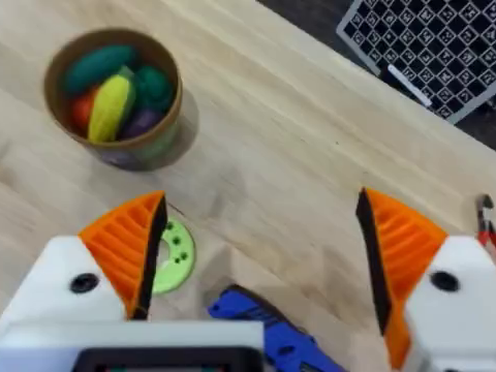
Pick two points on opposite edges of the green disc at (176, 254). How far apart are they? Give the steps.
Real span: about 7.4 cm
Endpoints: (170, 290), (182, 224)
Apparent span = sqrt((182 - 170)^2 + (290 - 224)^2) = 67 px
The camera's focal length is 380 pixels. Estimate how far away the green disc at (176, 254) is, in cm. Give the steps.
Depth = focal length * real span / apparent span = 380 * 7.4 / 67 = 42.0 cm
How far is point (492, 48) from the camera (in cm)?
125.7
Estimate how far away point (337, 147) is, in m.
0.51
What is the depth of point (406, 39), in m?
1.50
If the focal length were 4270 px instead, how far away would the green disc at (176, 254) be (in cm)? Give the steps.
Depth = focal length * real span / apparent span = 4270 * 7.4 / 67 = 471.6 cm
